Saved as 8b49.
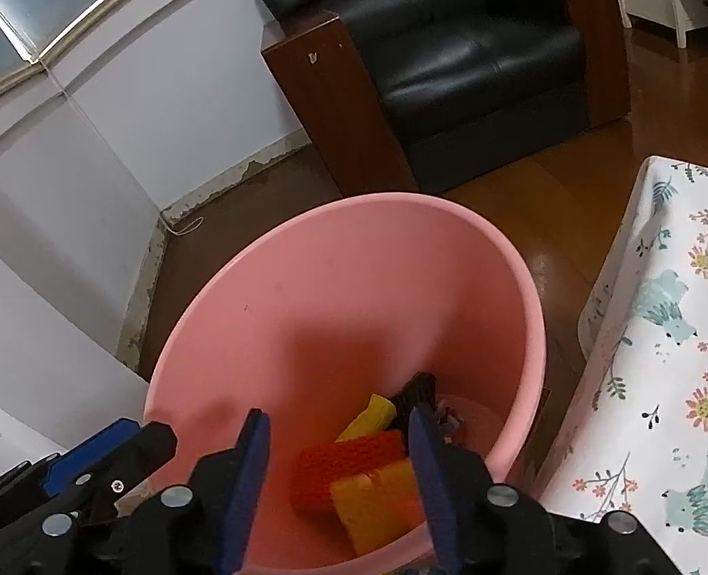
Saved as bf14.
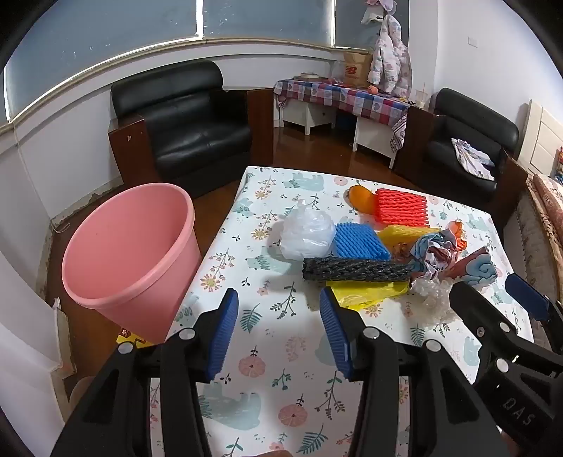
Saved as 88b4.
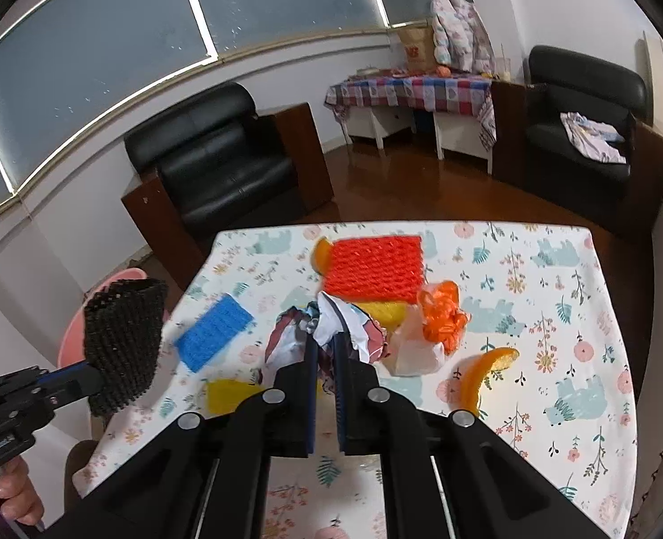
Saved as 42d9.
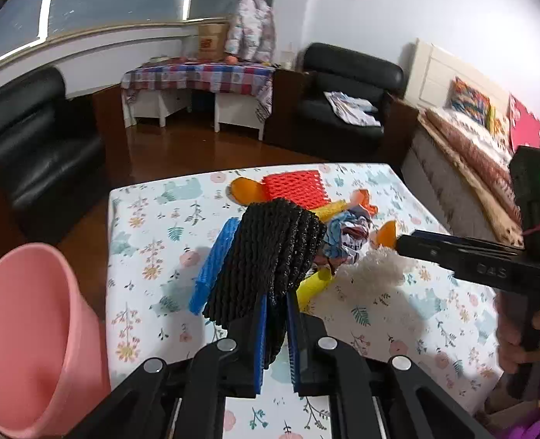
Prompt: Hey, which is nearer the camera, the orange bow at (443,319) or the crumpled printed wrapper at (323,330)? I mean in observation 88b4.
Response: The crumpled printed wrapper.

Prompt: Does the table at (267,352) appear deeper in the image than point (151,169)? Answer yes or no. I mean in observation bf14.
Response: No.

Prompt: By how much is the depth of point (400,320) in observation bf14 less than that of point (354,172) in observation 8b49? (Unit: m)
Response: 0.789 meters.

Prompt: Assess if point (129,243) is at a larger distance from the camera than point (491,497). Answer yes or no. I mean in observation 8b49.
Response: Yes.

